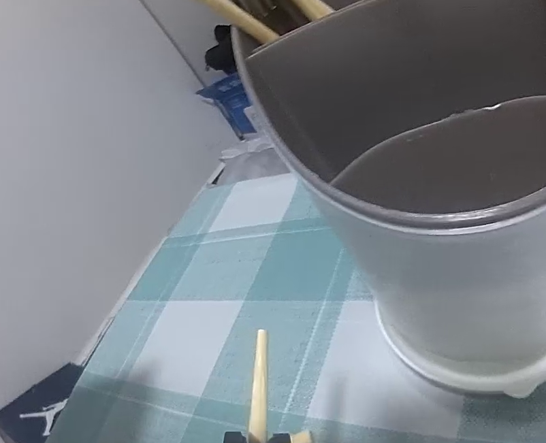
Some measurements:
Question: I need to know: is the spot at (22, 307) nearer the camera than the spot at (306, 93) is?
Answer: No.

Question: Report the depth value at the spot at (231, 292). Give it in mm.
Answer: 276 millimetres.

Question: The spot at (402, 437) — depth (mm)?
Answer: 152 millimetres.

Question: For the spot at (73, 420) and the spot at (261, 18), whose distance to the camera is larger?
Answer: The spot at (73, 420).

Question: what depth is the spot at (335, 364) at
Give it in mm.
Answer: 197 millimetres.

